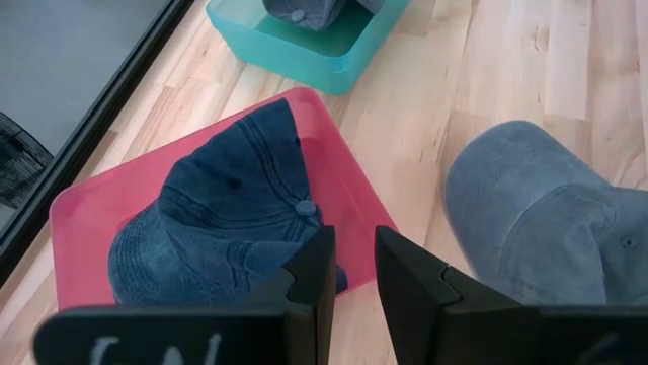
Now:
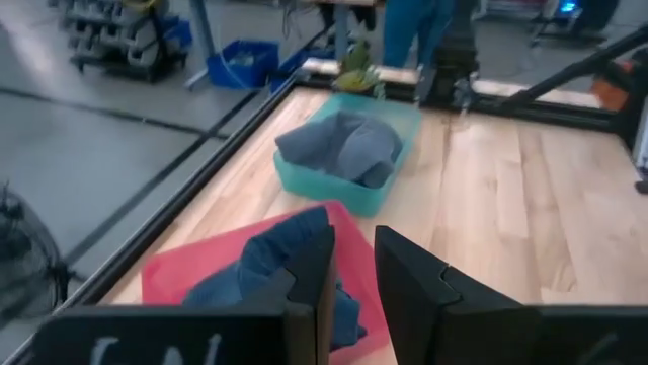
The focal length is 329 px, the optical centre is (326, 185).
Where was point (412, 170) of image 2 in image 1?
[424, 26]
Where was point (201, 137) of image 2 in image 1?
out of view
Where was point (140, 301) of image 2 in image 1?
[80, 235]
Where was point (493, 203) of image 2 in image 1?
[540, 68]
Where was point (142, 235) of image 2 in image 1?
[69, 151]
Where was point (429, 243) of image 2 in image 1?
[443, 136]
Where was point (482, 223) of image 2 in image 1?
[520, 101]
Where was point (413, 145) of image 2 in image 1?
out of view
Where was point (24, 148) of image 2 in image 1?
out of view
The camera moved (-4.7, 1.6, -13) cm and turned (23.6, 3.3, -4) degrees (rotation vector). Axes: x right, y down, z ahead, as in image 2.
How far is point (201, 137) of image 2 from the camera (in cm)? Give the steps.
Same point in image 1: out of view, so can't triangulate
Depth by eye ≈ 213.2 cm
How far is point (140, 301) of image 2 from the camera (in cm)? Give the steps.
Same point in image 1: (80, 235)
Lens distortion: small
With the camera's turn undone = (80, 235) rotated by (-23.6, -3.3, 4) degrees = (-3, 376)
Shift in x = -3 − 140 = -143 px
Pixels from centre = -3 − 326 = -329 px
Depth = (focal length × move right − pixels from centre × move ahead) / shift = (329 × (-4.7) − (-329) × (-13)) / (-143) = (-1546.3 − 4277) / (-143) = -5823.3 / (-143) = 40.7 cm
